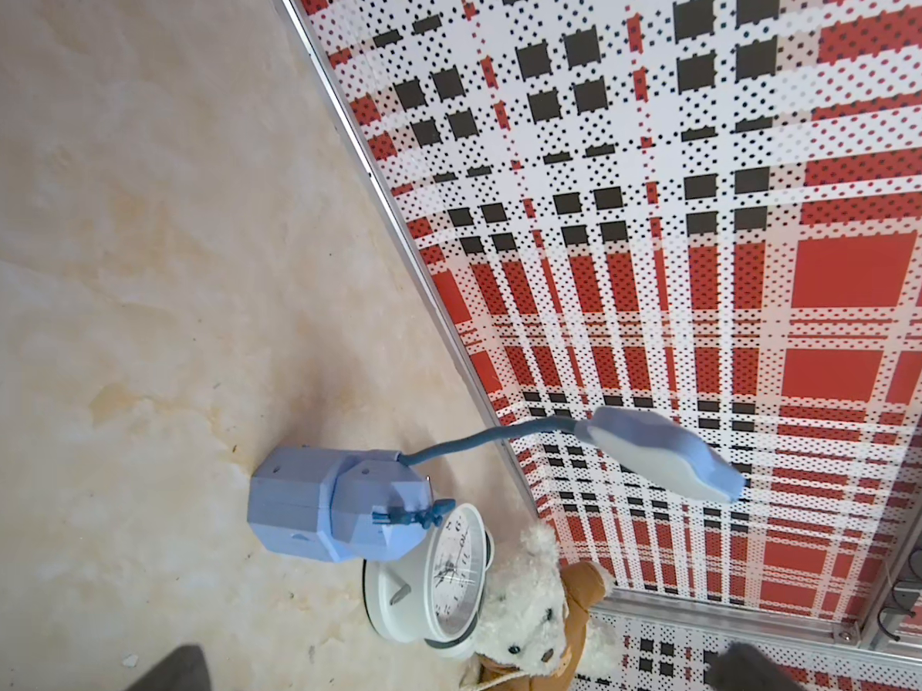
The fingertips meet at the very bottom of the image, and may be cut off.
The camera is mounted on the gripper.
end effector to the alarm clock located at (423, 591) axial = 205 mm
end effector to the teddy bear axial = 276 mm
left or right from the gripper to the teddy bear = right
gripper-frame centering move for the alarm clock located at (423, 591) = left by 25 mm, then down by 205 mm
